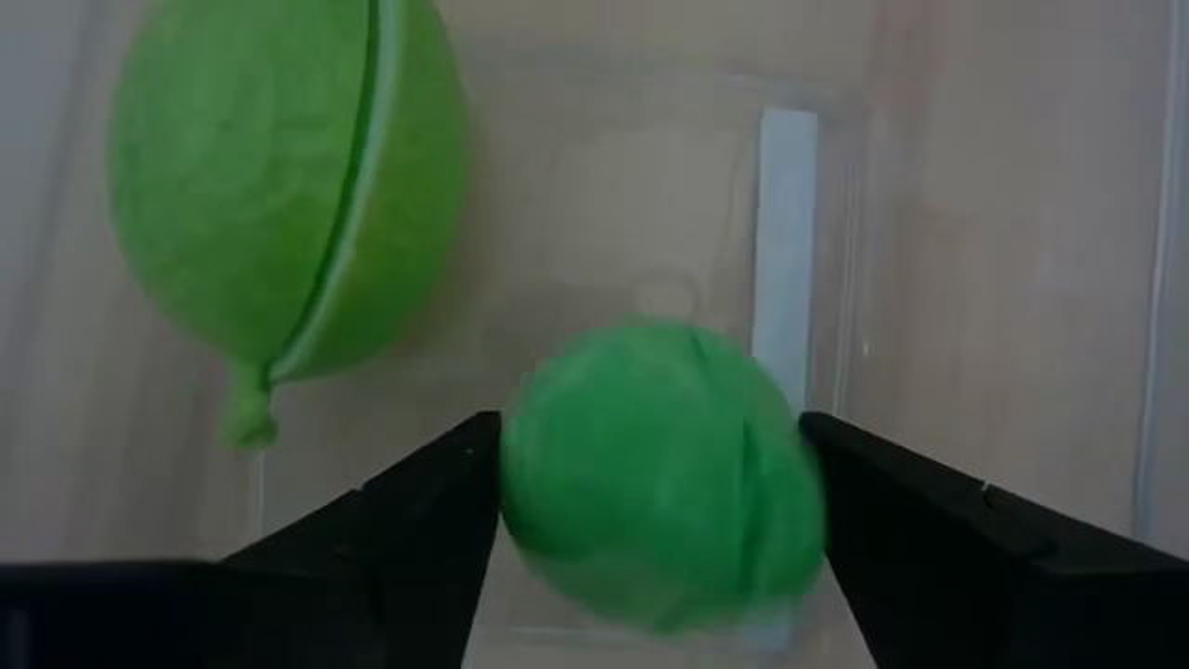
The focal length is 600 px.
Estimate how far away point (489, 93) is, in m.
0.124
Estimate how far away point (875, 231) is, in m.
0.130
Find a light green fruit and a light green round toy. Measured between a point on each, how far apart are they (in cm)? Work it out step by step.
Light green fruit: at (287, 149), depth ≈ 7.9 cm
Light green round toy: at (666, 508), depth ≈ 7.1 cm
Difference in the image plane ≈ 6.7 cm
Depth difference = 7.9 - 7.1 = 0.8 cm
Total distance = √(difference in the image plane² + depth difference²) = √(6.7² + 0.8²) = 6.7 cm
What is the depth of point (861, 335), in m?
0.129
